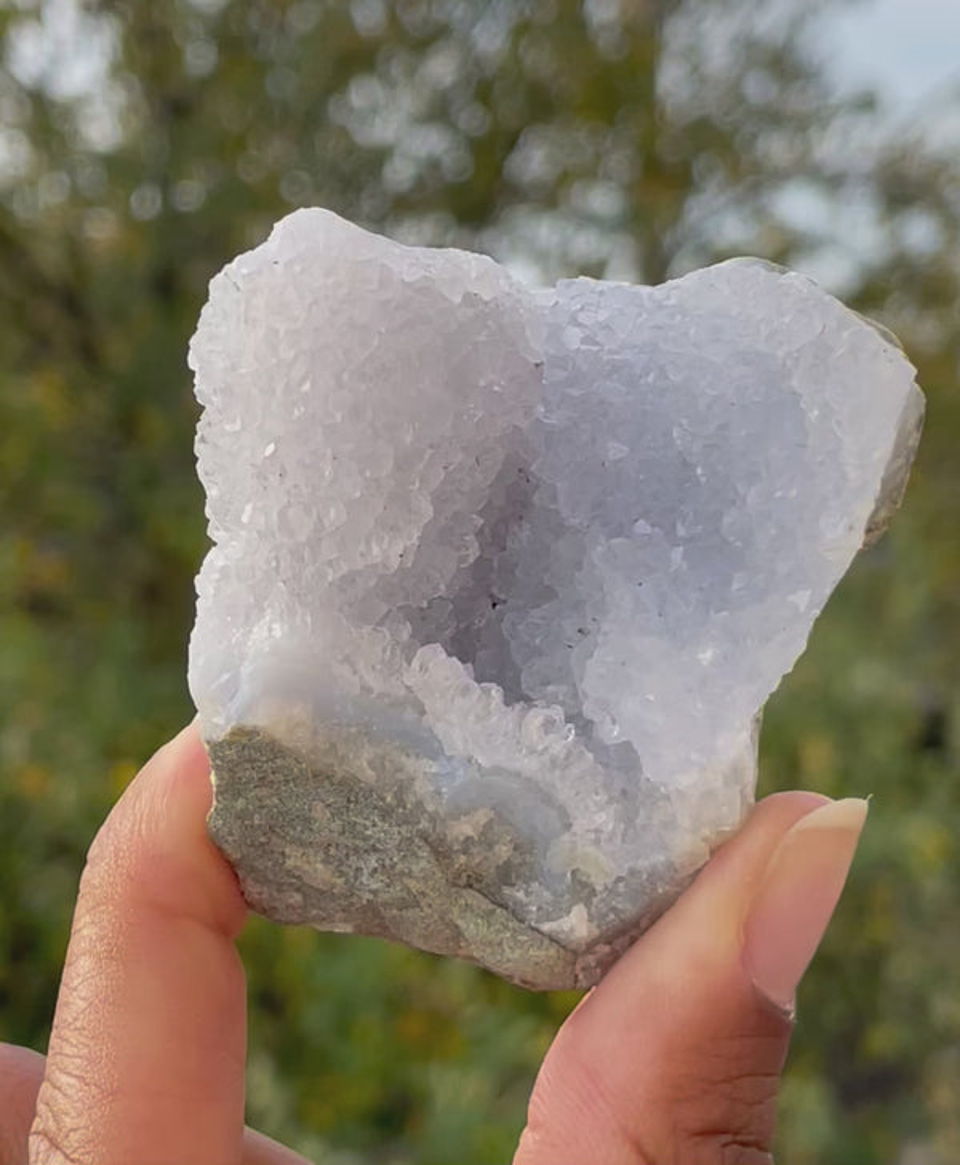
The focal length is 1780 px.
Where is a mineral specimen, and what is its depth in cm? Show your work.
Pixel: (511, 575)
Opposite edges: (300, 920), (735, 261)
Apparent size = sqrt((735 - 300)^2 + (920 - 261)^2) = 790 px
Physical size ≈ 6.7 cm
Distance from the camera = focal length * physical size / apparent size = 1780 * 6.7 / 790 = 15.1 cm
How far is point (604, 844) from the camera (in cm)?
14.8
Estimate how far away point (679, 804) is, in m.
0.148
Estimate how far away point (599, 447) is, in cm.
15.8
